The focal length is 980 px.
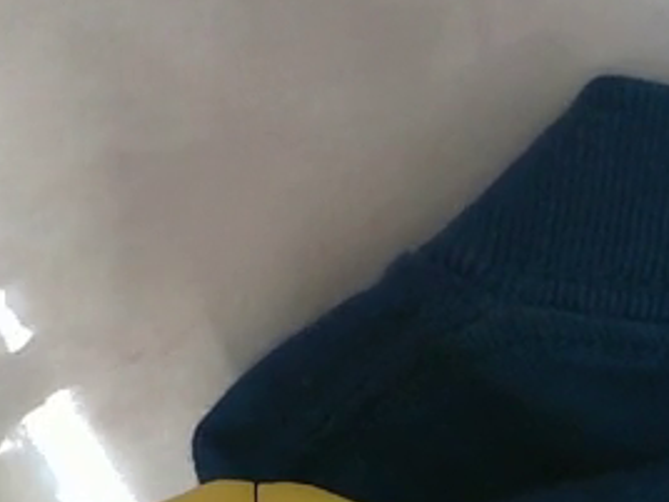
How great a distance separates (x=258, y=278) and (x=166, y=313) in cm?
1.1

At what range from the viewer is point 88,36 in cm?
10.3

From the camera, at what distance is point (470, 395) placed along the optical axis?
0.362 ft

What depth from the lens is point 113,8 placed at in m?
0.102

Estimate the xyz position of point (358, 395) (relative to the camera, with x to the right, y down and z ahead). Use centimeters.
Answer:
(0.2, 1.6, 11.0)

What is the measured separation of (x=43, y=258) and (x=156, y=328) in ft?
0.049

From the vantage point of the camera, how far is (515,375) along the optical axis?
110 millimetres

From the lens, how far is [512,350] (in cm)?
10.9

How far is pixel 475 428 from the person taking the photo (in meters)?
0.112

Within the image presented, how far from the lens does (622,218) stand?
0.348 ft

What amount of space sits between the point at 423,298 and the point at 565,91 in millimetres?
27

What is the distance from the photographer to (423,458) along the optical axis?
0.112m

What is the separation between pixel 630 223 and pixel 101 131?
5.8cm

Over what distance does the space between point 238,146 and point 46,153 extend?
0.84 inches

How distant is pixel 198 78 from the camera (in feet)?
0.342

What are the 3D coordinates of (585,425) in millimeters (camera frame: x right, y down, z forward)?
(27, 19, 113)

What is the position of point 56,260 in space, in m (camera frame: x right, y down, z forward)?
(-0.032, 0.001, 0.110)
